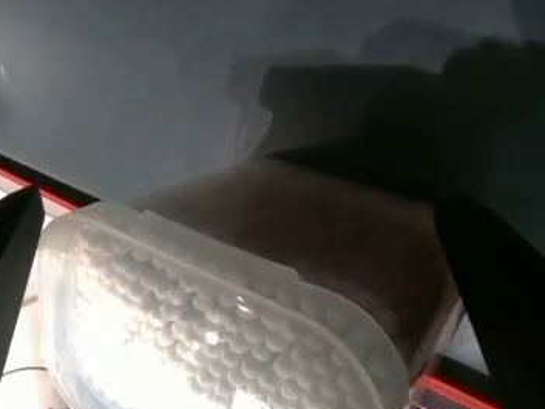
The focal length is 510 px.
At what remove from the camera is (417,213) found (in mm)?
160

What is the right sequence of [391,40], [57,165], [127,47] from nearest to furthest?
[391,40] → [127,47] → [57,165]

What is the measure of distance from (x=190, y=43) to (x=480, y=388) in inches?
5.83

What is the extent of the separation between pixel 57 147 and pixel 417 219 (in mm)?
169

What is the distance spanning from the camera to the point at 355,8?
15.0 cm

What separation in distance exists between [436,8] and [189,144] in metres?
0.094

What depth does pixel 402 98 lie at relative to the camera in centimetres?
15.3

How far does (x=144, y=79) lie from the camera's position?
192 millimetres

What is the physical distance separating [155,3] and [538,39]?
11.9 cm

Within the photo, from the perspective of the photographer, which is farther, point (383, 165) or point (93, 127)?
point (93, 127)

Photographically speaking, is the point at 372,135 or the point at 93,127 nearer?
the point at 372,135

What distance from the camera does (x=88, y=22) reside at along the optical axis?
0.639 ft

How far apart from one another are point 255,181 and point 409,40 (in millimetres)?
58

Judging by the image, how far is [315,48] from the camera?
0.520 ft

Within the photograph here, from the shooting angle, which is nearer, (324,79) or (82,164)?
(324,79)

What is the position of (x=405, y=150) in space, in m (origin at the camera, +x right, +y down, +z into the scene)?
(0.038, -0.016, 0.158)

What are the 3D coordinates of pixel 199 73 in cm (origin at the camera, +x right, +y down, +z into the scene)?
(-2.6, -4.6, 17.9)

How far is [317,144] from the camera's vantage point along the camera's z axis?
17.0 cm

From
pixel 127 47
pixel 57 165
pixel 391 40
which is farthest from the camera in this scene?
pixel 57 165

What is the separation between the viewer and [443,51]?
0.472 feet

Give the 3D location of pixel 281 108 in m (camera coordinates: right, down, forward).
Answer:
(0.002, -0.031, 0.170)

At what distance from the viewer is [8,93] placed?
0.238 metres
